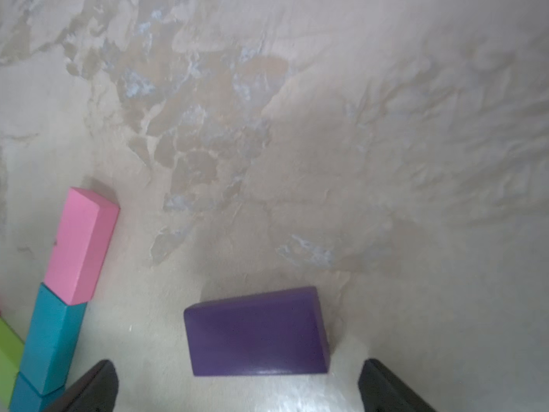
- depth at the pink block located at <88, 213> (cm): 15.0
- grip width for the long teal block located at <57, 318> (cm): 3.1
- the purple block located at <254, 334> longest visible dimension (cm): 6.1
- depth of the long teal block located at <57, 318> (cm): 16.0
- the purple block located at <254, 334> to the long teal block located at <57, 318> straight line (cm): 12.8
